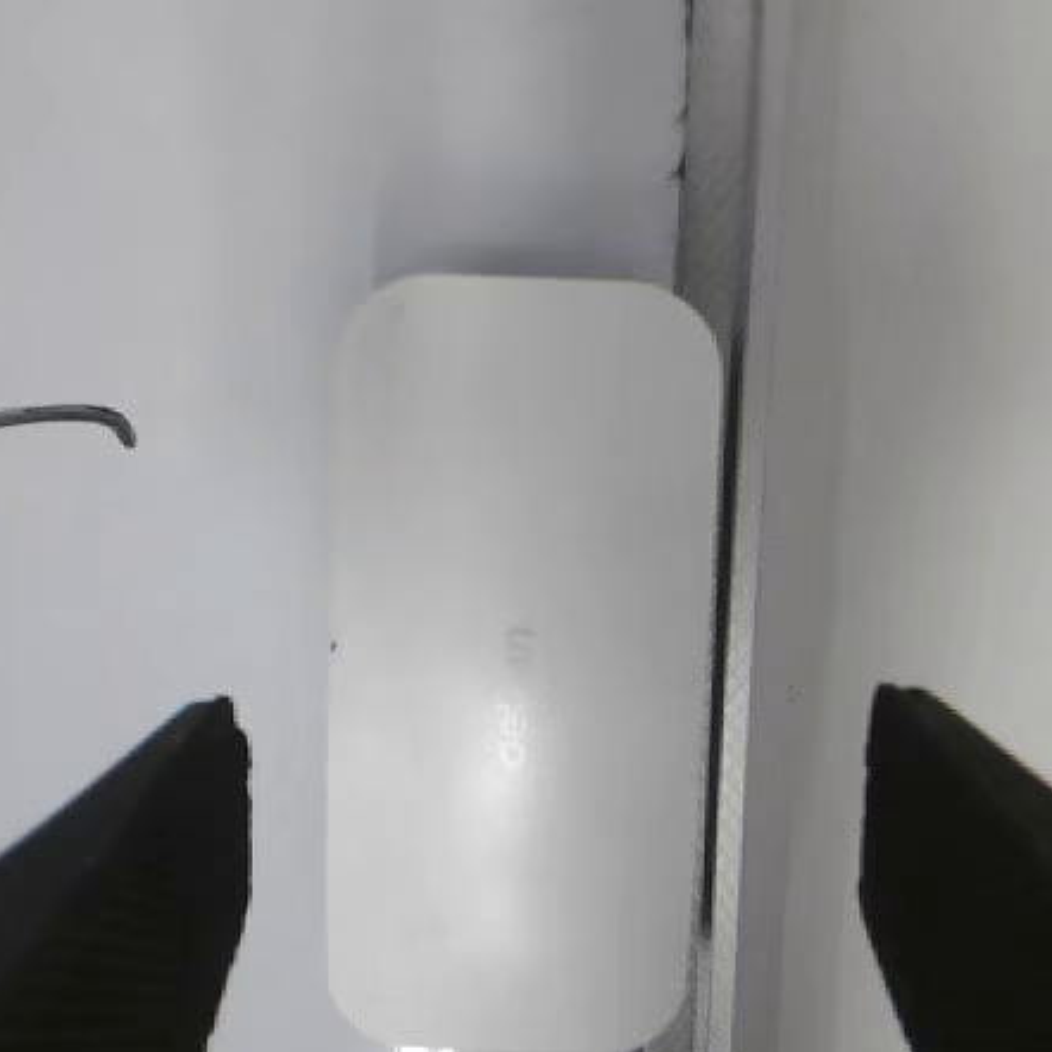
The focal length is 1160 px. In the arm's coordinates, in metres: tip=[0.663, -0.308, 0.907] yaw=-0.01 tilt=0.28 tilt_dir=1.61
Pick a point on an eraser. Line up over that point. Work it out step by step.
Eraser: pixel (522, 669)
Going straight down, the gripper lands at: (549, 600)
Error right in the image ≈ -0.005 m
Error up in the image ≈ -0.012 m
Image right, in the arm's axes = (cos(yaw), sin(yaw)) = (cos(-0.01), sin(-0.01)) = (1.000, -0.010)
Image up, in the arm's axes = (-sin(yaw), cos(yaw)) = (0.010, 1.000)
Move = error right × image right + error up × image up = -0.005 × (1.000, -0.010) + (-0.012) × (0.010, 1.000) = (-0.005, -0.012) m
New position = tip + move = (0.663, -0.308) + (-0.005, -0.012) = (0.658, -0.320) m
Length of the move = √((-0.005)² + (-0.012)²) = 0.013 m
Lined up before the move (within 0.02 m)? 0.013 < 0.02, so yes
